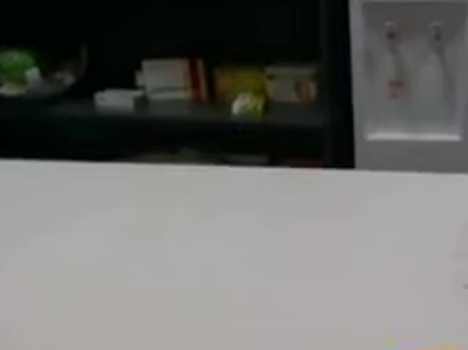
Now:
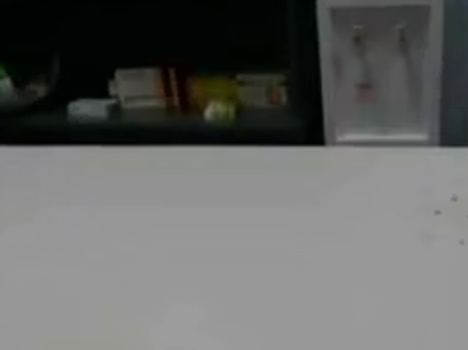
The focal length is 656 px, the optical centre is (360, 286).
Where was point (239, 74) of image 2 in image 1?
[268, 66]
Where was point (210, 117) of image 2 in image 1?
[237, 111]
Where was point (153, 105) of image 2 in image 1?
[180, 97]
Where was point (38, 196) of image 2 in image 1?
[53, 220]
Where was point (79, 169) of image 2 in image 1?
[98, 188]
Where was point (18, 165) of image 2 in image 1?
[35, 181]
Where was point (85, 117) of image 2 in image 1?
[112, 108]
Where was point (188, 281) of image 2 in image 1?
[207, 332]
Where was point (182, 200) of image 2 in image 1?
[203, 230]
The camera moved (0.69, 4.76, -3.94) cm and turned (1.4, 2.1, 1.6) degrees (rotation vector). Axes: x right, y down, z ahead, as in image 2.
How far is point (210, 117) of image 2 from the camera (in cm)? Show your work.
Same point in image 1: (237, 111)
Lens distortion: small
Corrected for the turn = (237, 111) rotated by (-1.4, -2.1, -1.6) degrees = (208, 131)
Parallax in y = 131 - 117 = 14 px
Pixels from centre = 131 - 286 = -155 px
Depth = (focal length * move down - pixels from centre * move ahead) / parallax = (656 * 4.76 - (-155) * (-3.94)) / 14 = (3122.56 - 610.7) / 14 = 2511.86 / 14 = 179.4 cm
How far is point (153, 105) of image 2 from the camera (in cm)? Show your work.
Same point in image 1: (180, 97)
Lens distortion: small
Corrected for the turn = (180, 97) rotated by (-1.4, -2.1, -1.6) degrees = (150, 118)
Parallax in y = 118 - 105 = 13 px
Pixels from centre = 118 - 286 = -168 px
Depth = (focal length * move down - pixels from centre * move ahead) / parallax = (656 * 4.76 - (-168) * (-3.94)) / 13 = (3122.56 - 661.92) / 13 = 2460.64 / 13 = 189.3 cm
